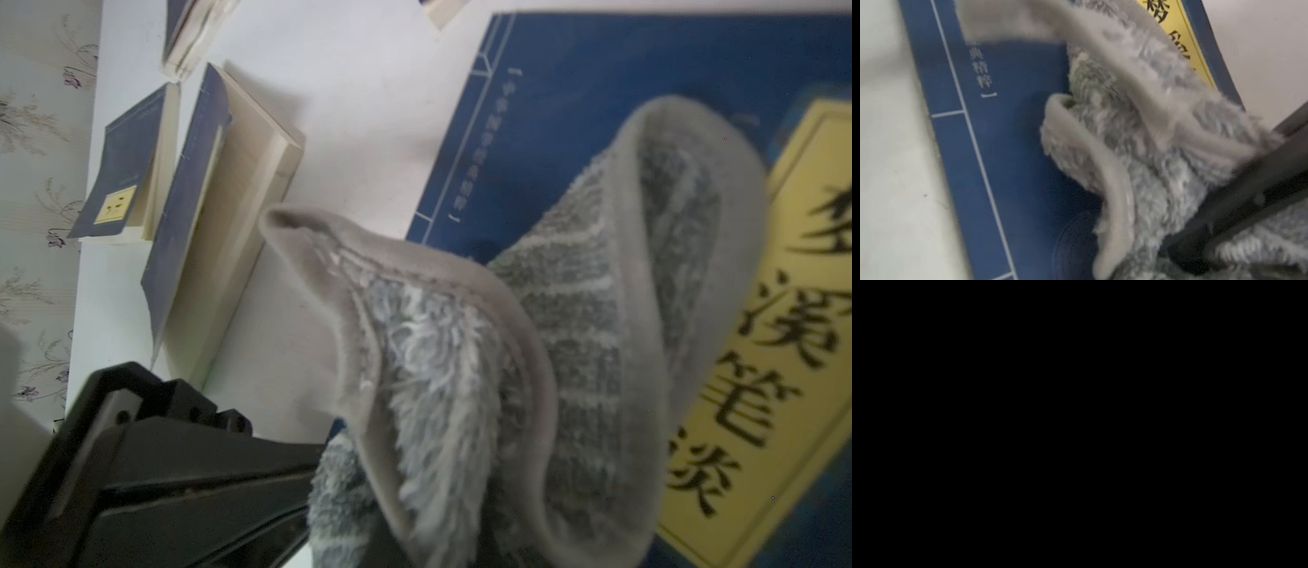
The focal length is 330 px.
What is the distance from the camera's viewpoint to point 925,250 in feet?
0.31

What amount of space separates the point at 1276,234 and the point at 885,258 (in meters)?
0.10

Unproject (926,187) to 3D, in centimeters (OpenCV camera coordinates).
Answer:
(-4.3, 1.3, 10.2)

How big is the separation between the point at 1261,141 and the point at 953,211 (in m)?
0.09

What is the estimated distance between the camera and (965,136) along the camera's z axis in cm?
11.0

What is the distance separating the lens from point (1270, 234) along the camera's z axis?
0.244 ft

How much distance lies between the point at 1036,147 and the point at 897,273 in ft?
0.16

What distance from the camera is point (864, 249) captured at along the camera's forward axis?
92mm

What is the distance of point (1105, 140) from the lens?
0.09 meters

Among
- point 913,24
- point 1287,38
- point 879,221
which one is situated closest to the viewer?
point 879,221

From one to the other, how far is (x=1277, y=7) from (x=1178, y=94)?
16.8cm

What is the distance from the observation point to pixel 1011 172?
0.357 feet

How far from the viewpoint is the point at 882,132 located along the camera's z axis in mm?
105

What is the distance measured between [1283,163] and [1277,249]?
0.02 m

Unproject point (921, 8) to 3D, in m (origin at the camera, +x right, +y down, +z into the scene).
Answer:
(-0.052, -0.040, 0.123)

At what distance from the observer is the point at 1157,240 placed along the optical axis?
0.08 m

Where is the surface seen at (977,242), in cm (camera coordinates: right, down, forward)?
(-2.9, 2.7, 9.8)

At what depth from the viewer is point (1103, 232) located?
0.09 meters

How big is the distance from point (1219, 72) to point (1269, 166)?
0.319ft

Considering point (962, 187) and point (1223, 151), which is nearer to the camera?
point (1223, 151)

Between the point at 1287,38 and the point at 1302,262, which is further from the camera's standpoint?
the point at 1287,38

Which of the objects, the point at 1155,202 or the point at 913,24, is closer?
the point at 1155,202

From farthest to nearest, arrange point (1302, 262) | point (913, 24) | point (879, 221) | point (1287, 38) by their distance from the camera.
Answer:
point (1287, 38), point (913, 24), point (879, 221), point (1302, 262)
